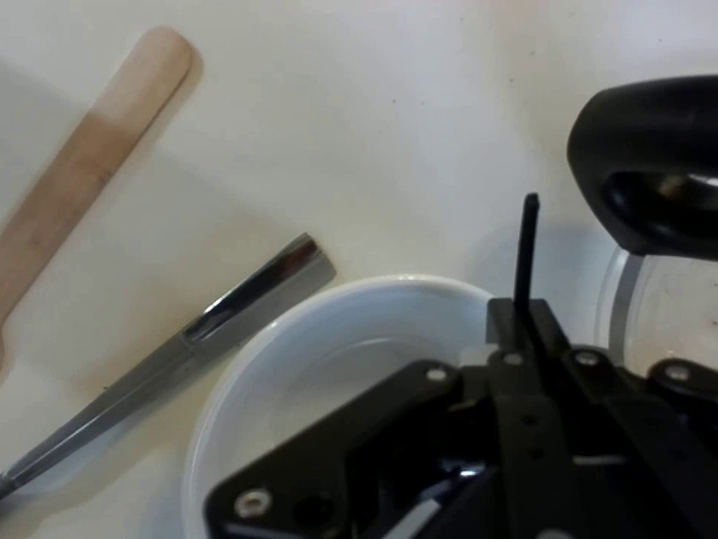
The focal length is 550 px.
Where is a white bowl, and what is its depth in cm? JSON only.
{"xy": [296, 390], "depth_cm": 19.8}
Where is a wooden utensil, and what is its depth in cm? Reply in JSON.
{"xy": [64, 195], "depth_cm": 16.8}
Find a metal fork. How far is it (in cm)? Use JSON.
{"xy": [146, 382], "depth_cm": 17.9}
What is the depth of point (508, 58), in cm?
20.9
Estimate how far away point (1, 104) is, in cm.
16.1
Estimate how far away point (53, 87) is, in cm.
16.4
